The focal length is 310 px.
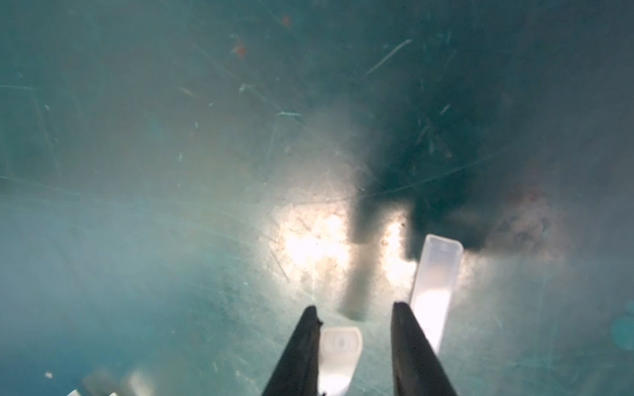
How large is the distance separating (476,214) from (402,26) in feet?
0.18

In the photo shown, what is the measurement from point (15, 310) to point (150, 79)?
177 millimetres

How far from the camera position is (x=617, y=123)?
6.8 cm

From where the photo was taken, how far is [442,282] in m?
0.10

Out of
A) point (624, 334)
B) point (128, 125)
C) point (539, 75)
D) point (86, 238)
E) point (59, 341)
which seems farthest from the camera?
point (59, 341)

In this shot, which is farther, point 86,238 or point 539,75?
point 86,238

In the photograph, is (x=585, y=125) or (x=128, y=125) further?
(x=128, y=125)

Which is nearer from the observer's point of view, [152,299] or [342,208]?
[342,208]

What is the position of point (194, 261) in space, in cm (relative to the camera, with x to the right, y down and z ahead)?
(-5.0, 2.3, 14.0)

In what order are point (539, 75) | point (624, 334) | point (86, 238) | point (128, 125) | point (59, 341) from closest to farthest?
1. point (539, 75)
2. point (624, 334)
3. point (128, 125)
4. point (86, 238)
5. point (59, 341)

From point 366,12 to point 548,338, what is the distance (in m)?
0.11

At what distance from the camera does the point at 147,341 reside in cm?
17.7

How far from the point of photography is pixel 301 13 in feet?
0.27

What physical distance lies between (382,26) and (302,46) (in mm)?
23

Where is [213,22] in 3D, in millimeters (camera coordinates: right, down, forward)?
(-31, -49, 91)

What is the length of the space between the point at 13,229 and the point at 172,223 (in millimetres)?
97

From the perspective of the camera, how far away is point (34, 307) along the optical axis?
0.649ft

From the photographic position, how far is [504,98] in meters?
0.07

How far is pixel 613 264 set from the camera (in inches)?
3.30

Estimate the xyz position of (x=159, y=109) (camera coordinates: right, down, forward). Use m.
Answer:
(-0.054, -0.029, 0.112)

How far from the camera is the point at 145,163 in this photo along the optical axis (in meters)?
0.12

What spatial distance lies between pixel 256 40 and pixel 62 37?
0.07 m

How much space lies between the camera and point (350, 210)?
104 millimetres
